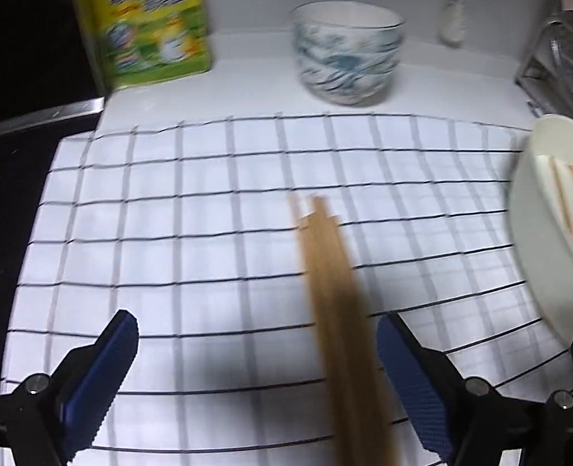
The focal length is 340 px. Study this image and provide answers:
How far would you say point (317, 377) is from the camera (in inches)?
8.16

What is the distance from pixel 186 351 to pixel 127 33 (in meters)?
0.34

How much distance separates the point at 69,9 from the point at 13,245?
236mm

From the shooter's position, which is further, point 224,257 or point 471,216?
point 471,216

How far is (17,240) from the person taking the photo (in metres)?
0.24

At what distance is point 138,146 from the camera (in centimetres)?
28.9

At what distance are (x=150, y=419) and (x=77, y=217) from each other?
0.568 feet

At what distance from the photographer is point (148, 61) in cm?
34.3

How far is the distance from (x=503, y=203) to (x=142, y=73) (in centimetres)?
43.4

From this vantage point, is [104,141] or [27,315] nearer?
[27,315]

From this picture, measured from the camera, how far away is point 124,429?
6.78 inches

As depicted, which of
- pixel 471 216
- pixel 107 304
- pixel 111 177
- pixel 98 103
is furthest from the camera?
pixel 98 103

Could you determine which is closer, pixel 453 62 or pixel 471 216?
pixel 471 216

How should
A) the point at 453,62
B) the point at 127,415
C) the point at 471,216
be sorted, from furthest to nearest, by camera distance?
1. the point at 453,62
2. the point at 471,216
3. the point at 127,415

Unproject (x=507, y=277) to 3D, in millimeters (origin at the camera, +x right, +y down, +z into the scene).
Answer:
(201, 41, 261)

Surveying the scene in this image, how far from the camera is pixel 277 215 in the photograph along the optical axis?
272mm

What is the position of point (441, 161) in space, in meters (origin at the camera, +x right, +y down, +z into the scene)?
(0.162, -0.072, 0.325)

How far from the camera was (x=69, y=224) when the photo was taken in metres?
0.24

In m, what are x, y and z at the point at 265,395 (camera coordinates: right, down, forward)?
(-0.011, 0.102, 0.198)

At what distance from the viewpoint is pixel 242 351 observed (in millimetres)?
212

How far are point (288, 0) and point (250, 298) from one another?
354mm

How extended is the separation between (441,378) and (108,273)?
228mm

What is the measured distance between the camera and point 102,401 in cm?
7.6
